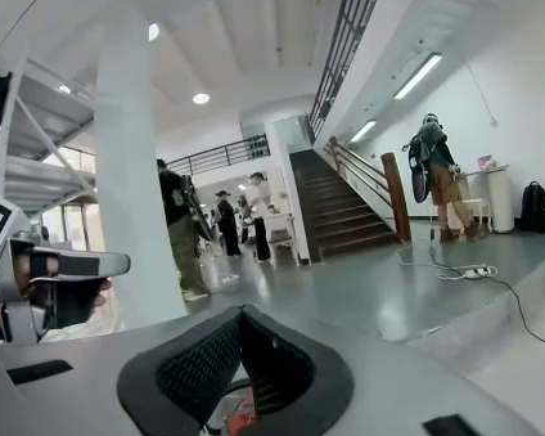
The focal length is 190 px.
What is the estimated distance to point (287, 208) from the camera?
3.136m

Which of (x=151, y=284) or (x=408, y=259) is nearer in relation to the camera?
(x=151, y=284)

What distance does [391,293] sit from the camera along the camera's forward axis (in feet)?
4.394

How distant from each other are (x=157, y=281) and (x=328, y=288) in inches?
57.15

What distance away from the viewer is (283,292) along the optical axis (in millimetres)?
1831

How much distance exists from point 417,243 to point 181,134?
26.186ft

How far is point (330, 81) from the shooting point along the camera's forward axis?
154.42 inches

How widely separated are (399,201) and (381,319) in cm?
204.9

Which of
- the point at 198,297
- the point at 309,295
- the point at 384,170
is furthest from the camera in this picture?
the point at 384,170

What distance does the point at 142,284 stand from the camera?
696mm

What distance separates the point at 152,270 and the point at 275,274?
1.870 m

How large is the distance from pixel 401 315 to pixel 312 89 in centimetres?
782.5

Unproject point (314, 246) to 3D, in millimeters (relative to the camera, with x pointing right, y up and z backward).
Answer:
(573, -384, -2649)

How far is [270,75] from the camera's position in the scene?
6544 millimetres

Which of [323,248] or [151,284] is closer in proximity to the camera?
[151,284]

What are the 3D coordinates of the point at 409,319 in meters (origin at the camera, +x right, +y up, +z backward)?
(0.821, -0.587, -0.977)

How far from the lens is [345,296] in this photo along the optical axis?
1497 millimetres

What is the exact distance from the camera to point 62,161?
0.529 metres

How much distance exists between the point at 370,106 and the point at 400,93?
3.098ft

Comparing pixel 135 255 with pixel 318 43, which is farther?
pixel 318 43

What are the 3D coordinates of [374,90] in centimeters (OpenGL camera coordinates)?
(185.3, 218.4, -291.3)

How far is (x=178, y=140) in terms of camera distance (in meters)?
6.815

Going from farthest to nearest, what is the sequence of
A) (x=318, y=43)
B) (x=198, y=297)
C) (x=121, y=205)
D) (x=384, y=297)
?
(x=318, y=43) → (x=198, y=297) → (x=384, y=297) → (x=121, y=205)
